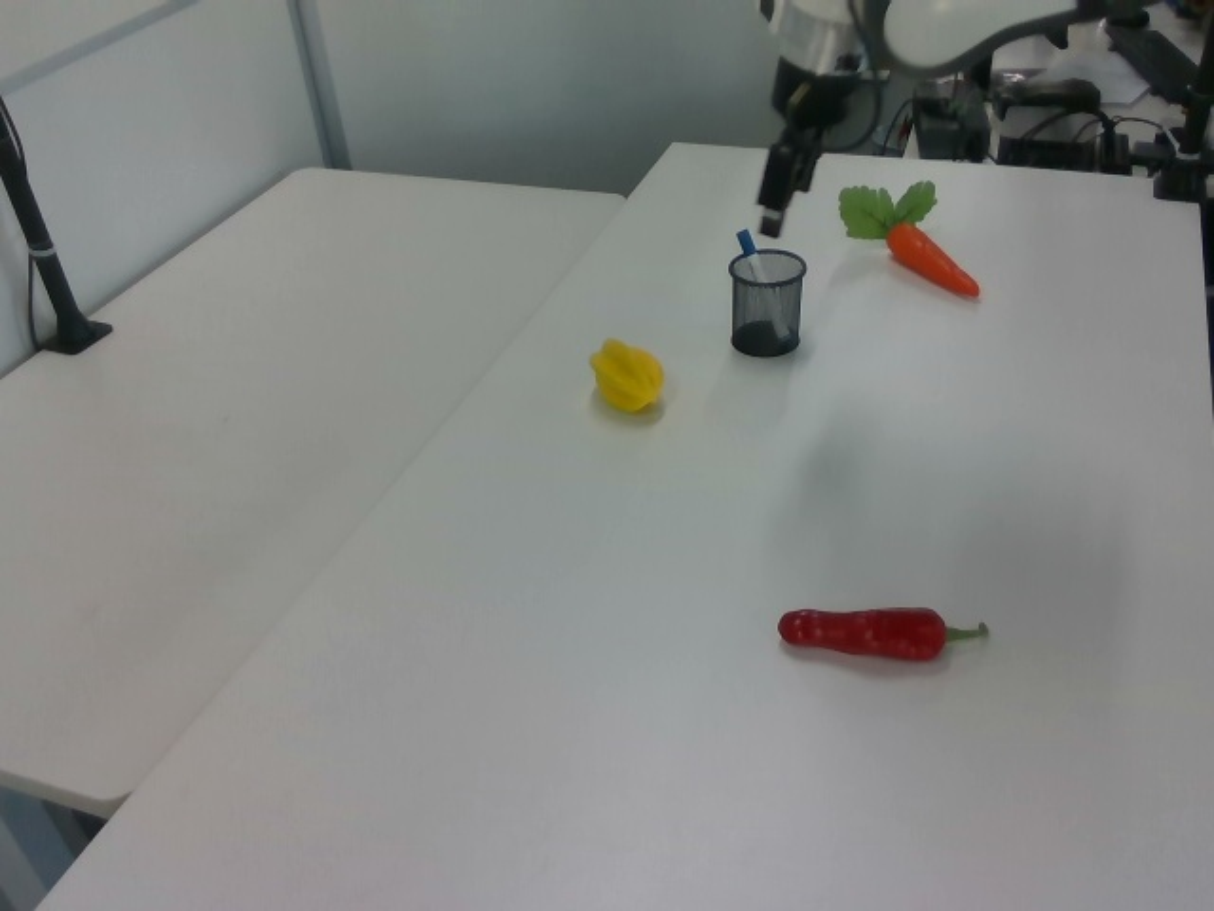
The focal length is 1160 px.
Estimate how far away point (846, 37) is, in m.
0.97
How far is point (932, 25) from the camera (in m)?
0.85
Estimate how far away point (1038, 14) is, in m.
0.84
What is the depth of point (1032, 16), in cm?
83.8
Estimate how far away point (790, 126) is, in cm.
104.9
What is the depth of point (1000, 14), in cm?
84.0
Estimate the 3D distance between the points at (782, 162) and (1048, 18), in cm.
26.5
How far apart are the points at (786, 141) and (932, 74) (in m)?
0.18
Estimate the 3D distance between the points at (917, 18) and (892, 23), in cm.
2.0
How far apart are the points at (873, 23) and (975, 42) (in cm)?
7.9
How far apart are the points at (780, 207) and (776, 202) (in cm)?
0.7
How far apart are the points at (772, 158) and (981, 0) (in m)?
0.25
